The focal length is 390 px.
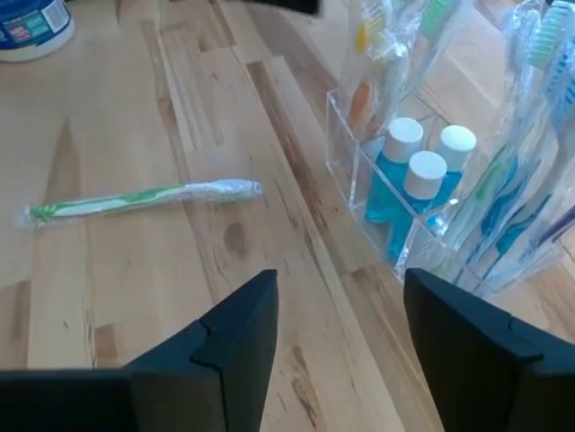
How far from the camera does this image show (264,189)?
0.34m

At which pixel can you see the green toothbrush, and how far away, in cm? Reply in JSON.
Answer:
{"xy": [141, 201], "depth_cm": 32.8}

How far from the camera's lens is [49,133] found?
391mm

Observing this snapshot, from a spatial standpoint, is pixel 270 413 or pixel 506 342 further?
pixel 270 413

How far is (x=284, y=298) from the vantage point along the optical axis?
283mm

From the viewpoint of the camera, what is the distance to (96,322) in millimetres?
282

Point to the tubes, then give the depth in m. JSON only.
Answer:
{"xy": [417, 168], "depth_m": 0.222}

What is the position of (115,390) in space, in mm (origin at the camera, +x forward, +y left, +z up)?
(36, 16, -16)

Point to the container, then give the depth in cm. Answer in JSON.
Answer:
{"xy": [446, 191], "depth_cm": 23.7}

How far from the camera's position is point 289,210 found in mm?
325

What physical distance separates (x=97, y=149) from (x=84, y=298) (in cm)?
15.2

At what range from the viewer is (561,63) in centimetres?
13.3

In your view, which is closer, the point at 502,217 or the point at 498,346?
the point at 498,346

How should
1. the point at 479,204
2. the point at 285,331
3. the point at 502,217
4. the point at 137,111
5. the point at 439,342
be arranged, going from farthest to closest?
the point at 137,111 > the point at 285,331 > the point at 479,204 > the point at 502,217 > the point at 439,342

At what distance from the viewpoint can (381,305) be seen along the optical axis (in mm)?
274

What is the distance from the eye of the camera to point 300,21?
48.3 cm

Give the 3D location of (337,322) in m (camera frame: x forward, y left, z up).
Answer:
(0.270, -0.035, -0.074)

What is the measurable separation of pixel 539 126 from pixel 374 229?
162mm

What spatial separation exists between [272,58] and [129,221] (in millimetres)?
245

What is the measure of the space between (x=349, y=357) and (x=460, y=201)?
124mm
